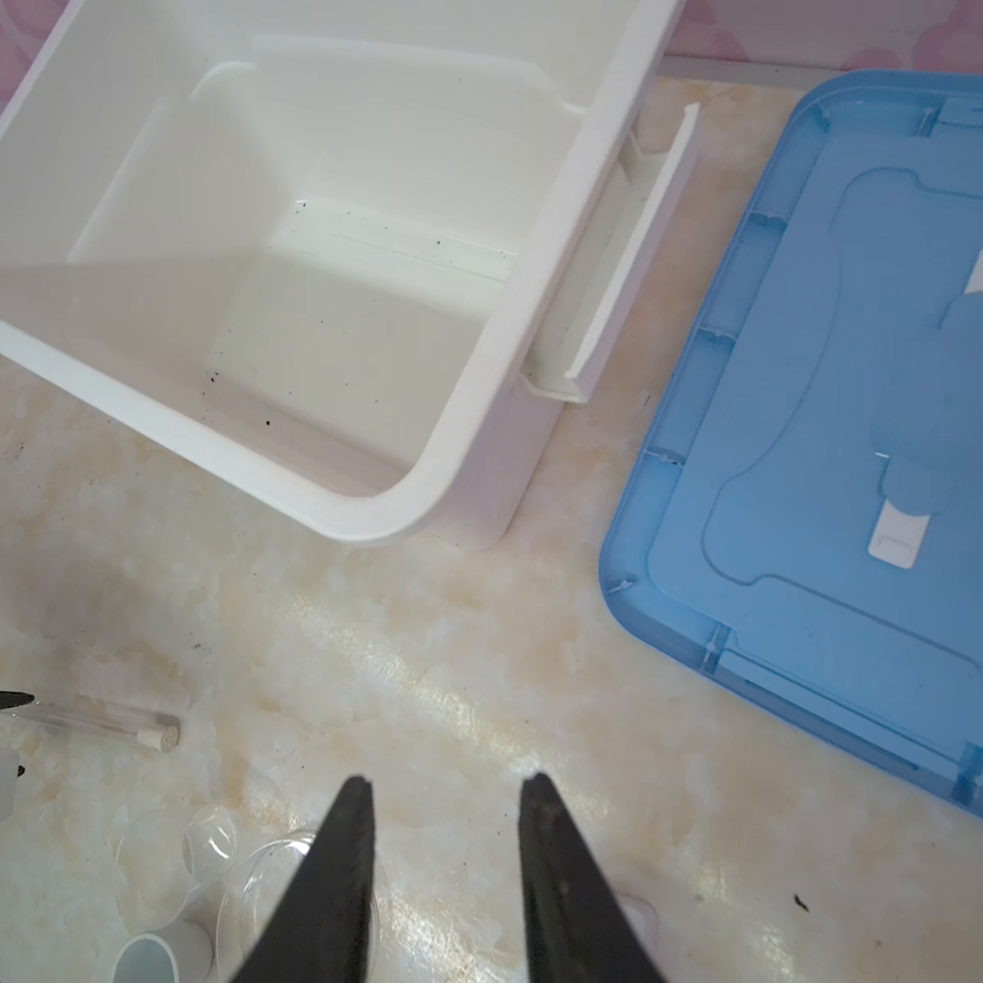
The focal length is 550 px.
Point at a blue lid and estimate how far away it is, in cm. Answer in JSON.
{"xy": [922, 527], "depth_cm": 26.1}
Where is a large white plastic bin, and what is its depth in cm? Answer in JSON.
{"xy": [300, 223], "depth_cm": 44.1}
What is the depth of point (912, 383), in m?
0.28
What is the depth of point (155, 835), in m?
0.35
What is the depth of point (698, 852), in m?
0.26
